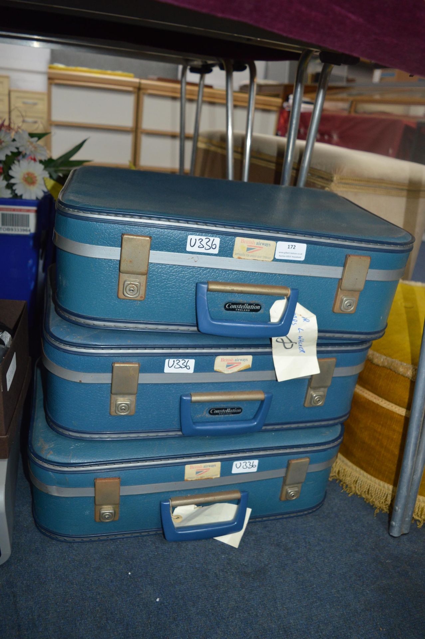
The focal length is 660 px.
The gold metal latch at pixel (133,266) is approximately 4.7 cm in width.
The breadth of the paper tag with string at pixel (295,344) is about 8.1 cm.
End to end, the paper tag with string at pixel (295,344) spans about 13.5 cm.
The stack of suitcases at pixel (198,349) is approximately 63.8 cm in width.
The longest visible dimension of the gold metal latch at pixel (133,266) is 10.7 cm.
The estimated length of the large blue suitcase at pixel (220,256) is 60.8 cm.
